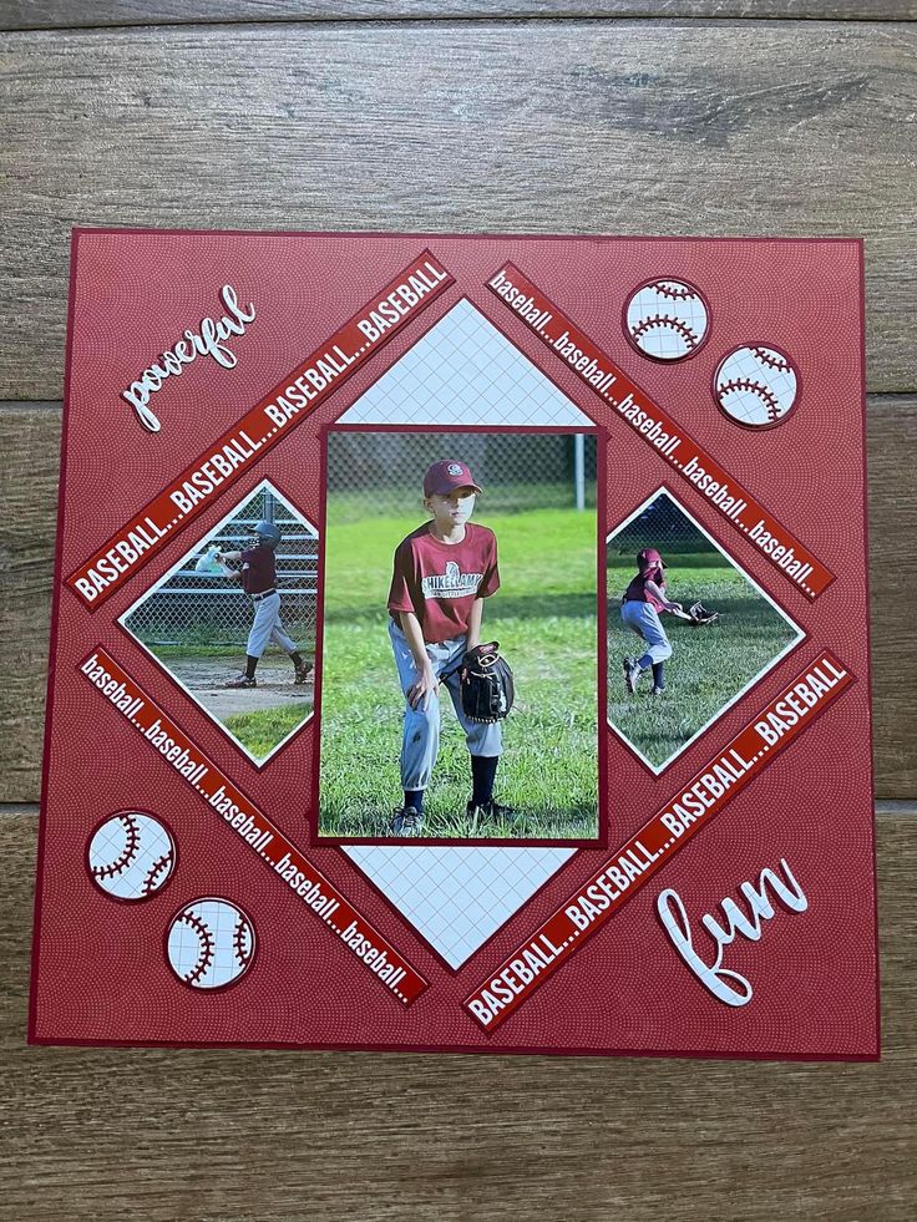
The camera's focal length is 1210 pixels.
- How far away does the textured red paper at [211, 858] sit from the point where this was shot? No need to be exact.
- Relative to the camera, the textured red paper at [211, 858] sits at a depth of 445 millimeters.
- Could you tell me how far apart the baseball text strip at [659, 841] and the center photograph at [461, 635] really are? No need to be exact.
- The baseball text strip at [659, 841] and the center photograph at [461, 635] are 105 millimeters apart.
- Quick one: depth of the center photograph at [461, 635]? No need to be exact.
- The estimated depth of the center photograph at [461, 635] from the camera is 455 millimeters.
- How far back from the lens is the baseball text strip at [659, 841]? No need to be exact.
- The camera is separated from the baseball text strip at [659, 841] by 445 millimeters.
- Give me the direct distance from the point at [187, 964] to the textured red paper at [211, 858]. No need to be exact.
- The straight-line distance between the point at [187, 964] and the textured red paper at [211, 858] is 39 millimeters.
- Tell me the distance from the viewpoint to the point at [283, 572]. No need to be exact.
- The estimated depth of the point at [283, 572] from the camera is 456 millimeters.
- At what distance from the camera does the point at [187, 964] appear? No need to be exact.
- The point at [187, 964] lies at roughly 442 millimeters from the camera.
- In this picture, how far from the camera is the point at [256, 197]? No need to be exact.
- The z-distance from the camera to the point at [256, 197] is 464 millimeters.
